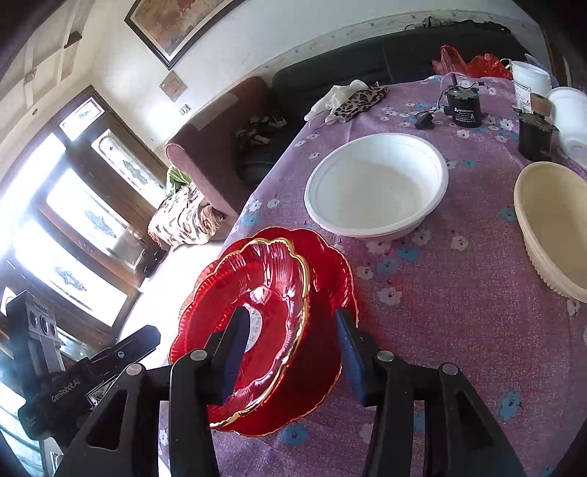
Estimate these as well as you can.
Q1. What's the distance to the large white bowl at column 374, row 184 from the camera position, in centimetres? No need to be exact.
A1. Roughly 25 centimetres.

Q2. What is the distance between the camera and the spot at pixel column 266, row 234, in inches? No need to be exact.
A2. Roughly 9 inches.

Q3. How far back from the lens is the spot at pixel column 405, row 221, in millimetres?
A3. Roughly 155 millimetres.

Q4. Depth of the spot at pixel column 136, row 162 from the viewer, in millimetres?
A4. Roughly 2397 millimetres.

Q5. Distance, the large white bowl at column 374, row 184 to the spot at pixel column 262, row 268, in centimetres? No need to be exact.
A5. Roughly 17 centimetres.

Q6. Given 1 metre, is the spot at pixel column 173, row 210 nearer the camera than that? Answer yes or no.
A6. No.

